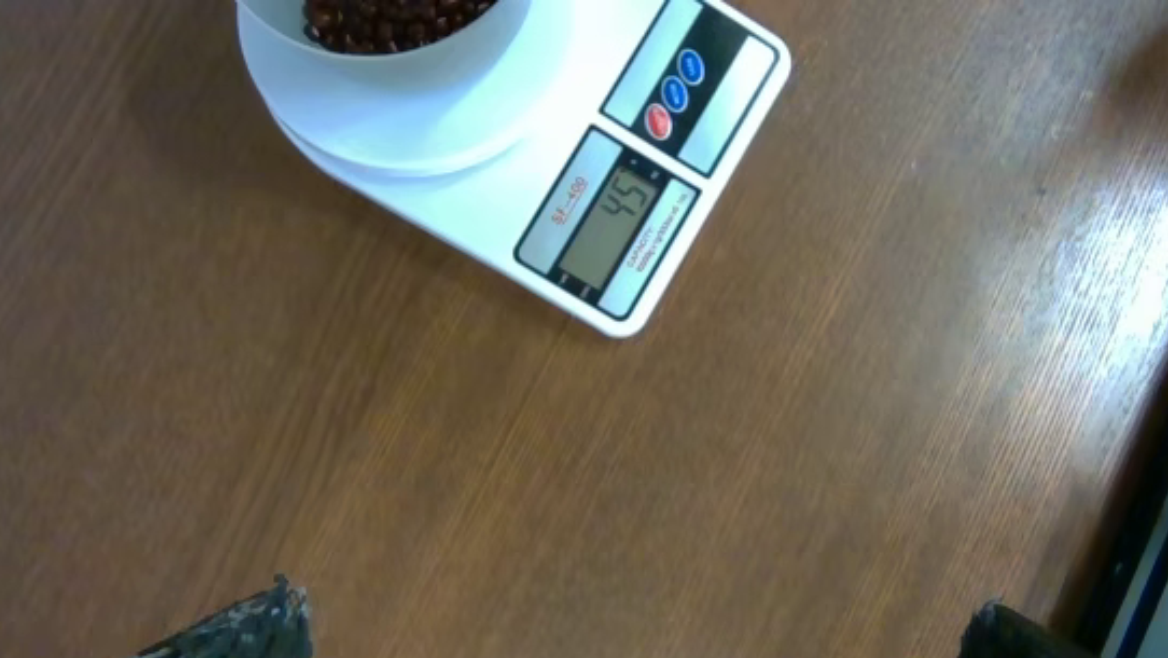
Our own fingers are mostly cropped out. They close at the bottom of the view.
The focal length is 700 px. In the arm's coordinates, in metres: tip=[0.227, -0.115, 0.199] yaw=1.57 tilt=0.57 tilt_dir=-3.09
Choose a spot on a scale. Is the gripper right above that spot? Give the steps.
Scale: at (546, 136)
Where the gripper would land: (659, 522)
Gap right in the image ≈ -0.049 m
Gap up in the image ≈ 0.163 m
Image right, in the arm's axes = (cos(yaw), sin(yaw)) = (cos(1.57), sin(1.57)) = (0.001, 1.000)
Image up, in the arm's axes = (-sin(yaw), cos(yaw)) = (-1.000, 0.001)
Move = gap right × image right + gap up × image up = -0.049 × (0.001, 1.000) + 0.163 × (-1.000, 0.001) = (-0.163, -0.049) m
Goal = tip + move = (0.227, -0.115) + (-0.163, -0.049) = (0.064, -0.164) m
Length of the move = √((-0.163)² + (-0.049)²) = 0.170 m
Lined up (within 0.02 m)? 0.170 ≥ 0.02, so no
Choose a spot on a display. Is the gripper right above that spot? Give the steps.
Display: at (617, 214)
Where the gripper would land: (659, 522)
Gap right in the image ≈ -0.019 m
Gap up in the image ≈ 0.131 m
Image right, in the arm's axes = (cos(yaw), sin(yaw)) = (cos(1.57), sin(1.57)) = (0.001, 1.000)
Image up, in the arm's axes = (-sin(yaw), cos(yaw)) = (-1.000, 0.001)
Move = gap right × image right + gap up × image up = -0.019 × (0.001, 1.000) + 0.131 × (-1.000, 0.001) = (-0.131, -0.019) m
Goal = tip + move = (0.227, -0.115) + (-0.131, -0.019) = (0.096, -0.134) m
Length of the move = √((-0.131)² + (-0.019)²) = 0.132 m
Lined up (within 0.02 m)? 0.132 ≥ 0.02, so no
